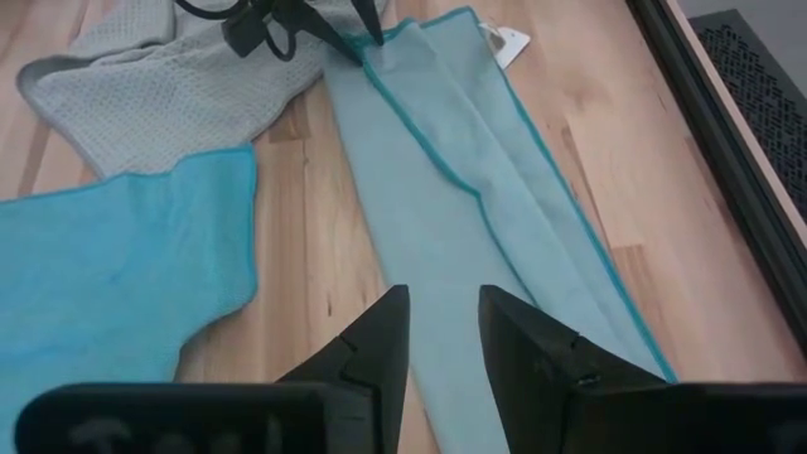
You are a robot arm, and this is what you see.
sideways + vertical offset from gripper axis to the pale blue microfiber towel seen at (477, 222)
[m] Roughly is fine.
0.04 m right, then 0.05 m down

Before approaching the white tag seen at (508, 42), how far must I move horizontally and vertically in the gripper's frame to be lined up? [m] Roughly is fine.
0.09 m right, then 0.09 m up

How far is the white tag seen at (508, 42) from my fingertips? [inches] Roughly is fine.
14 in

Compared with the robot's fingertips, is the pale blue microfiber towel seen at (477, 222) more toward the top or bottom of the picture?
top

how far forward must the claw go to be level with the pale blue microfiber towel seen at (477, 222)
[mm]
204 mm

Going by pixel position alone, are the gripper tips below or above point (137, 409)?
above

